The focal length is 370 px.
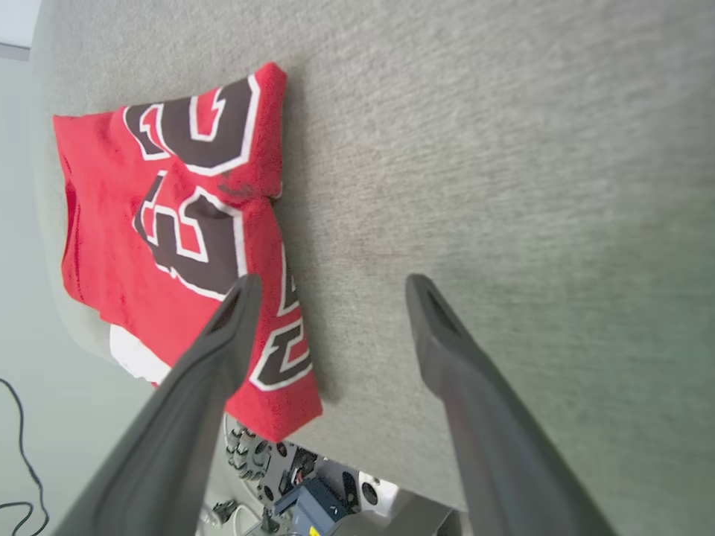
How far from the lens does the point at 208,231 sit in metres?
0.12

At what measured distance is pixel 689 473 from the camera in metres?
0.09

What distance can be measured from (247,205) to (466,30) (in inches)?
3.22

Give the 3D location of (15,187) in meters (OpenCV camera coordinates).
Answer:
(-0.805, -0.189, 0.772)

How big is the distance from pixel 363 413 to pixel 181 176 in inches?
4.62

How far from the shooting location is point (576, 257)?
90 millimetres

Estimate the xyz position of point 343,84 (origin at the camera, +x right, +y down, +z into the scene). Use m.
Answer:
(-0.004, -0.058, 0.114)

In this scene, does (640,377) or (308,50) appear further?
(308,50)

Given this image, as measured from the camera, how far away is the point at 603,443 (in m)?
0.10

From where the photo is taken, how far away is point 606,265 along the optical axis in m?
0.09

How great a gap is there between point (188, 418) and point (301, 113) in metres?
0.10

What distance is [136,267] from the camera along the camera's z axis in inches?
7.21

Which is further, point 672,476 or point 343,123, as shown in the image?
point 343,123

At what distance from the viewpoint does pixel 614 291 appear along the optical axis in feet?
0.28

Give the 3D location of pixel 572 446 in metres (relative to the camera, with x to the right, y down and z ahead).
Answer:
(0.057, 0.048, 0.100)

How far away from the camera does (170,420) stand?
6.1cm

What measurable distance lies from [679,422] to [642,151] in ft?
0.20

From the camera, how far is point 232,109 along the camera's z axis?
11.8 cm

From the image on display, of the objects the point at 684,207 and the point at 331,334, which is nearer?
the point at 684,207

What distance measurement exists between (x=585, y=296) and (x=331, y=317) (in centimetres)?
8.5

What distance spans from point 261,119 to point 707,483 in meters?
0.15

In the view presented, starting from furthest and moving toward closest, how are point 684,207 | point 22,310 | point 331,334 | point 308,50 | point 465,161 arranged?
point 22,310, point 331,334, point 308,50, point 465,161, point 684,207

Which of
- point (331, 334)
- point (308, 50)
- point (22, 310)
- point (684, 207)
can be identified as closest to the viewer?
point (684, 207)
